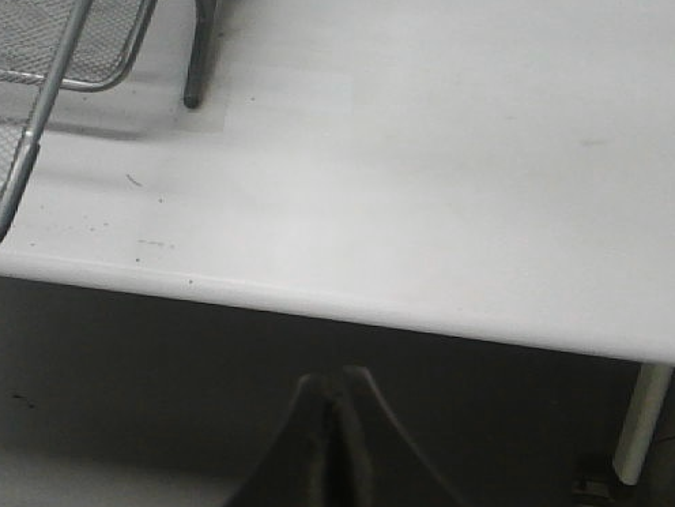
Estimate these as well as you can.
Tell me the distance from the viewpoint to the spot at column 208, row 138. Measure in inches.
15.5

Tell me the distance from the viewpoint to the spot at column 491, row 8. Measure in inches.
17.3

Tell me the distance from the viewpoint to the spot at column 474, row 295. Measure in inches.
14.3

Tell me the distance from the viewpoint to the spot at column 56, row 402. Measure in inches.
43.3

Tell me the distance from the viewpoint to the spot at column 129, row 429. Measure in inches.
42.7

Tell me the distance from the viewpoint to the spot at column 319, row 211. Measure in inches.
14.9

